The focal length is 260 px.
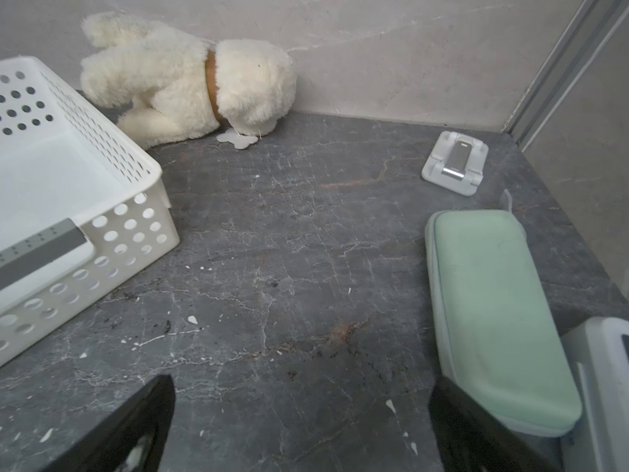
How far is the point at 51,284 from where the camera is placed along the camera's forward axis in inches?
6.88

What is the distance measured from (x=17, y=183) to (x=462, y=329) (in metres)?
0.452

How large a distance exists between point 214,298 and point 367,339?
13.2 cm

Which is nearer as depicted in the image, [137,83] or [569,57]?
[137,83]

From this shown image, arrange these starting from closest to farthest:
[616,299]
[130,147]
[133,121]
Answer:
[130,147], [616,299], [133,121]

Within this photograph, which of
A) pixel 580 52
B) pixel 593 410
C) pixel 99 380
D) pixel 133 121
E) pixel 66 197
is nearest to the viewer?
pixel 593 410

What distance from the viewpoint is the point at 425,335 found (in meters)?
0.218

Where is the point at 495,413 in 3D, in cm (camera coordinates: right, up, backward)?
(10.8, -9.9, -16.0)

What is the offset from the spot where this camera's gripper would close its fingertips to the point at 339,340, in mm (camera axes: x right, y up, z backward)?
(20, -26, -115)

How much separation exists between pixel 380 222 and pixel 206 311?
0.191 m

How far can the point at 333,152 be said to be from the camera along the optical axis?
36.3 centimetres

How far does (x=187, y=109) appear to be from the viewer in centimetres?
31.8

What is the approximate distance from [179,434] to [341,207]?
231mm

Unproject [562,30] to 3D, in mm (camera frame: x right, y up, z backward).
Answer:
(345, 266, -373)

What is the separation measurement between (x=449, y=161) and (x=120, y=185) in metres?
0.381

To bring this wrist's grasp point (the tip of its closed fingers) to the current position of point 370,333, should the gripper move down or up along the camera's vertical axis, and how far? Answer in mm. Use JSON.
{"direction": "down", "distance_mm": 23}

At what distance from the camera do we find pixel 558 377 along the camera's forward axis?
164 millimetres

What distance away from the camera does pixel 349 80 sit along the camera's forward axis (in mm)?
425

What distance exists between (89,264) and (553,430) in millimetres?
317

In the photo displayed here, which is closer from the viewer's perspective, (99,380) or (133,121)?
(99,380)

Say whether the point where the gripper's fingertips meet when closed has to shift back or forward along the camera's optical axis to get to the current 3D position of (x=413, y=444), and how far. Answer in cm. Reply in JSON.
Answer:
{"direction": "forward", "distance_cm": 7.7}

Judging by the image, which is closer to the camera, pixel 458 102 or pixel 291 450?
pixel 291 450

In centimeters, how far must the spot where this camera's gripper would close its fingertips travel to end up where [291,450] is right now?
10.5

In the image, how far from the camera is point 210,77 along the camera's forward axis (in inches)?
12.03

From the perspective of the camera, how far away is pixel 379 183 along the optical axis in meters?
0.329

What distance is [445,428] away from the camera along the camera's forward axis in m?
0.088

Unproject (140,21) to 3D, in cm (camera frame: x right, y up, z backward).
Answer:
(-20.7, 23.7, -30.9)
